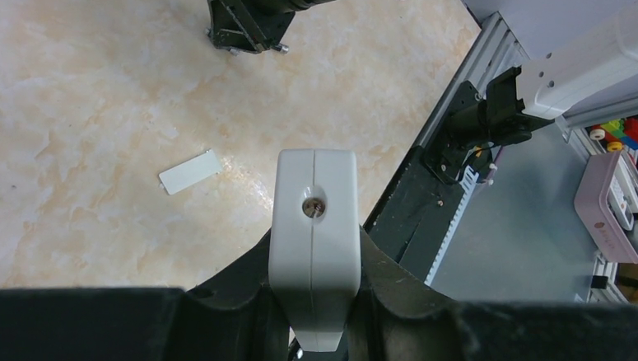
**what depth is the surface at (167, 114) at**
Looks like 363 mm.

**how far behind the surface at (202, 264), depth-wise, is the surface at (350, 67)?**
Around 141 mm, I think.

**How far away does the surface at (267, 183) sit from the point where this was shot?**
Roughly 407 mm from the viewpoint.

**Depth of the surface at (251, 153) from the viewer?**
It's about 403 mm away.

